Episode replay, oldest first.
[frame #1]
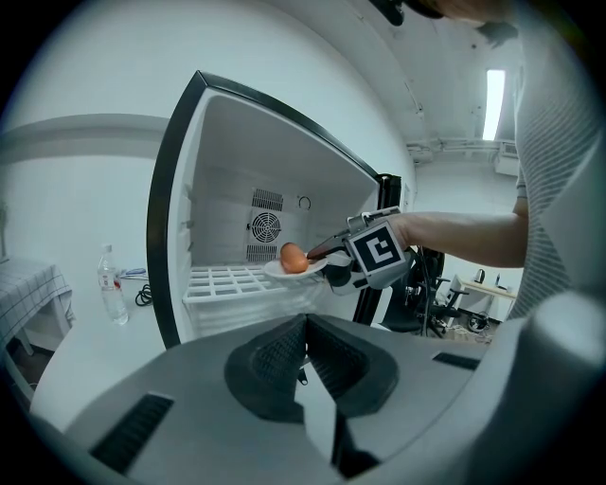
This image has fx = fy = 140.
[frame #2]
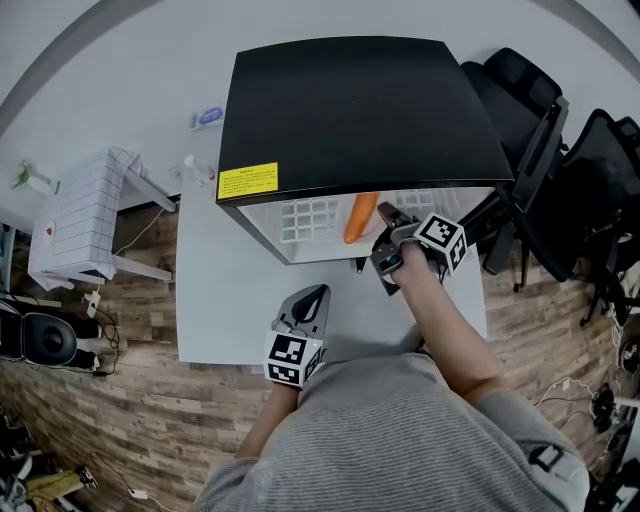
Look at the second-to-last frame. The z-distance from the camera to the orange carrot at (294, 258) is 0.265 m.
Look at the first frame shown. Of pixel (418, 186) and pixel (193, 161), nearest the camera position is pixel (193, 161).
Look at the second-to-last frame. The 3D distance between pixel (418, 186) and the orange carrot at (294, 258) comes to 3.589 m.
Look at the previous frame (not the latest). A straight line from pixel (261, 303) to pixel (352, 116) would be 1.583 m long.
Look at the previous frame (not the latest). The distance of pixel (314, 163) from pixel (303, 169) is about 0.039 m.
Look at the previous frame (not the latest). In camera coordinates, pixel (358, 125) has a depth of 1.078 m.
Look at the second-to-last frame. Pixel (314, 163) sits 0.259 m from the camera.
